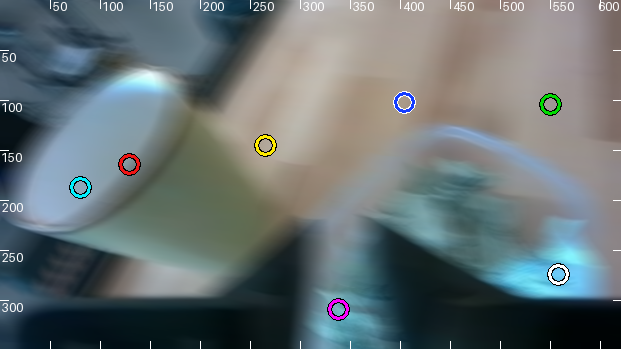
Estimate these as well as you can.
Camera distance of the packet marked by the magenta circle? 16.9cm
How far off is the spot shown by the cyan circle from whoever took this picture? 13.3cm
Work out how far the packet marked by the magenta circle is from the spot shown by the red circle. 12.4cm
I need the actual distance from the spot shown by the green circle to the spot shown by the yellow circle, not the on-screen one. 21.0cm
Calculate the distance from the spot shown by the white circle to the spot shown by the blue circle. 16.6cm
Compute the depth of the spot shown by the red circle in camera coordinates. 12.9cm
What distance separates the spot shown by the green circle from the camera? 20.2cm
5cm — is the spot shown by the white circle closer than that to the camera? no
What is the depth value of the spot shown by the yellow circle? 27.4cm
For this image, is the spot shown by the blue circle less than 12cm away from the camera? no
